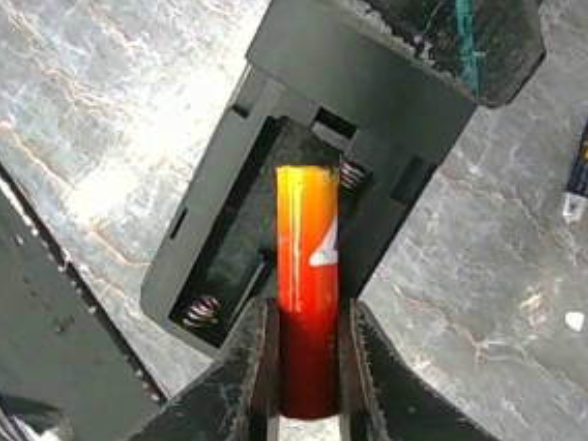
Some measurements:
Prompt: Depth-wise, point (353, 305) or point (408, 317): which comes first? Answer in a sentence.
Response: Comparing point (353, 305) and point (408, 317), the smaller distance from the camera belongs to point (353, 305).

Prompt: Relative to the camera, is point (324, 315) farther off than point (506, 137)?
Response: no

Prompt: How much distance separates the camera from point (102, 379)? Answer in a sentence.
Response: Looking through the camera, point (102, 379) is about 33.7 centimetres away.

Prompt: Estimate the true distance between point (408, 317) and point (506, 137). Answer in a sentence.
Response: Measured in 3D, the distance from point (408, 317) to point (506, 137) is 7.6 centimetres.

